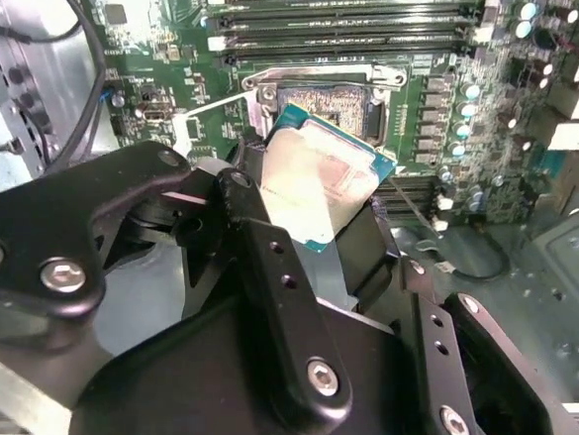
* **the spot at pixel (134, 286) camera distance:** 275 millimetres
* **proximity winner the spot at pixel (546, 379) vs the spot at pixel (545, 235):** the spot at pixel (546, 379)
* **closer one (the spot at pixel (454, 254), the spot at pixel (221, 219)):** the spot at pixel (221, 219)
* **the spot at pixel (118, 106) depth:** 255 millimetres
* **the spot at pixel (221, 219) distance from the spot at pixel (134, 286):** 203 millimetres
